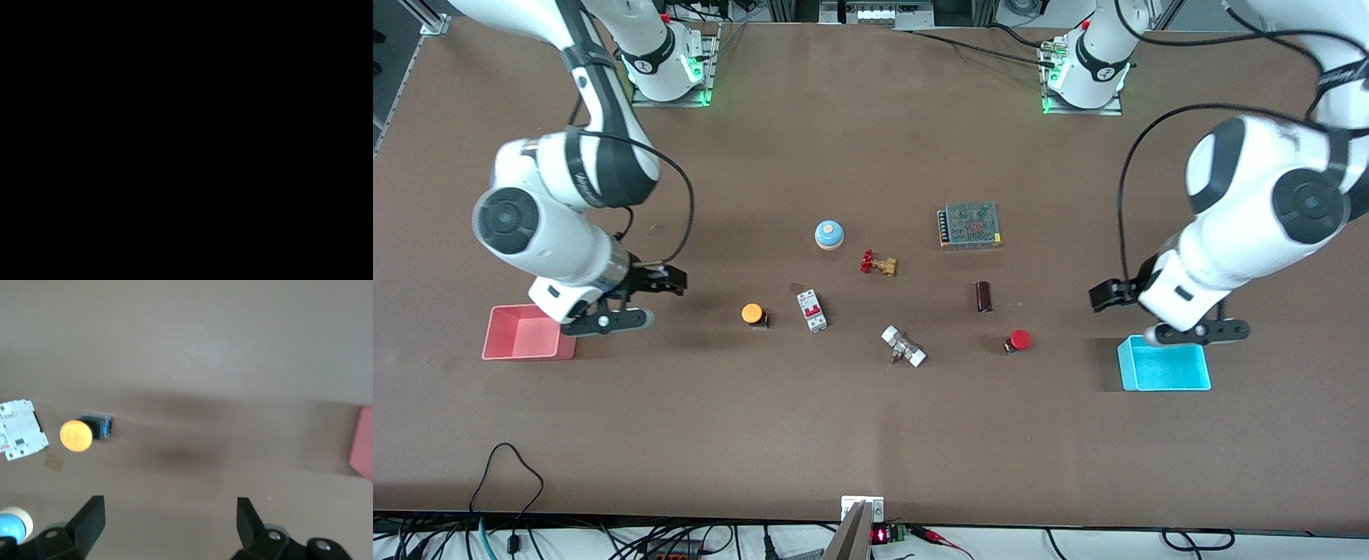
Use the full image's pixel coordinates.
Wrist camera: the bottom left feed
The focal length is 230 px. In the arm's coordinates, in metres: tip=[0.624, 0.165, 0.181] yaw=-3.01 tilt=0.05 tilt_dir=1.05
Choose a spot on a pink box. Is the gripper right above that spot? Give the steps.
Pink box: at (362, 444)
Spot straight below the gripper: (183, 440)
Offset right in the picture ≈ 0.267 m
Offset up in the picture ≈ -0.006 m
Picture right, in the arm's axes = (cos(yaw), sin(yaw)) = (cos(-3.01), sin(-3.01)) = (-0.991, -0.131)
Picture up, in the arm's axes = (-sin(yaw), cos(yaw)) = (0.131, -0.991)
Move = offset right × picture right + offset up × picture up = 0.267 × (-0.991, -0.131) + (-0.006) × (0.131, -0.991) = (-0.265, -0.029) m
Target = tip + move = (0.624, 0.165) + (-0.265, -0.029) = (0.359, 0.136) m
Distance to move = √((-0.265)² + (-0.029)²) = 0.267 m
Lined up (within 0.02 m)? 0.267 ≥ 0.02, so no
